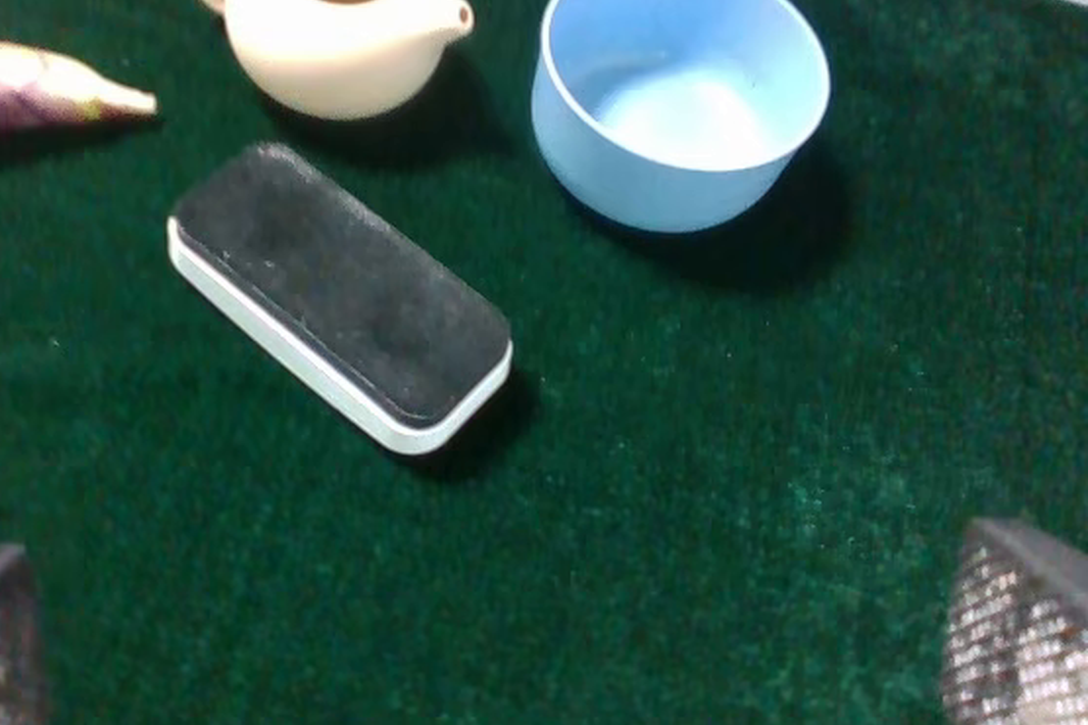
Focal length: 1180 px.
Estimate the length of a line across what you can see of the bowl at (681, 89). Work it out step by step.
True size ≈ 11.0 cm
Edges: (536, 72), (824, 113)
Size in pixels = √((824 − 536)² + (113 − 72)²) = 291 px
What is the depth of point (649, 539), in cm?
40.6
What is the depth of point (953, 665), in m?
0.12
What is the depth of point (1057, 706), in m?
0.10
